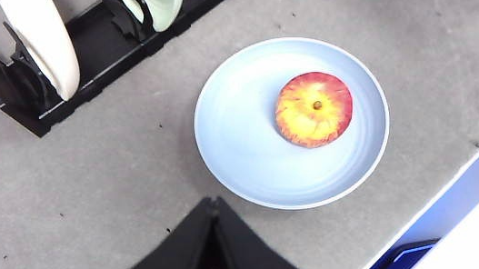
Q1. What's the minimum gripper opening that fits around the plate at pixel (242, 134)? Answer in mm. A rough figure will do. Format: JSON
A1. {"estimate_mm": 199}

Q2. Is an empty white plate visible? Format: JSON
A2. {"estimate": false}

